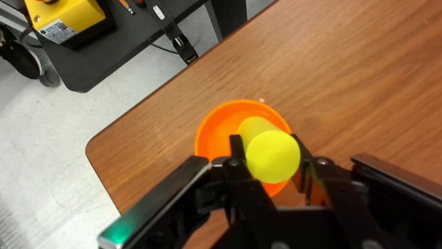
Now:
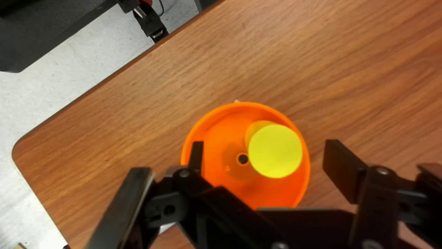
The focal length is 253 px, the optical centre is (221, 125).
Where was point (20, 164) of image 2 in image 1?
[91, 158]
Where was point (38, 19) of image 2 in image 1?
[104, 51]
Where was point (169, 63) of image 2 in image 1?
[207, 73]
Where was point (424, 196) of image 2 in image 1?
on the gripper
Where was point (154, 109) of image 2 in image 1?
[196, 109]
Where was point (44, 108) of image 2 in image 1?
[82, 139]
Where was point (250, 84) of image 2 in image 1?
[271, 85]
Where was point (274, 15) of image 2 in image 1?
[286, 32]
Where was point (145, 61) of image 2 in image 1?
[188, 72]
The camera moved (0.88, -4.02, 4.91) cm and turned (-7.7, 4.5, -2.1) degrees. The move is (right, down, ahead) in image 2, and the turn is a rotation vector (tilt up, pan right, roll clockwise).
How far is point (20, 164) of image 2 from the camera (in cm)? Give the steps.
Match in image 1: (91, 158)
Lens distortion: small
Without the rotation = (91, 158) rotated by (7.7, -4.5, 2.1) degrees = (65, 119)
Disparity in x = 65 - 20 = 45 px
Pixels from centre = 65 - 221 = -156 px
Depth = (focal length * move right - pixels from centre * move ahead) / disparity = (253 * 0.88 - (-156) * 4.91) / 45 = (222.64 - (-765.96)) / 45 = 988.6 / 45 = 22.0 cm
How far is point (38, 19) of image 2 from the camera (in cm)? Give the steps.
Match in image 1: (104, 51)
Lens distortion: small
Without the rotation = (104, 51) rotated by (7.7, -4.5, 2.1) degrees = (76, 3)
Disparity in x = 76 - 38 = 38 px
Pixels from centre = 76 - 221 = -145 px
Depth = (focal length * move right - pixels from centre * move ahead) / disparity = (253 * 0.88 - (-145) * 4.91) / 38 = (222.64 - (-711.95)) / 38 = 934.59 / 38 = 24.6 cm
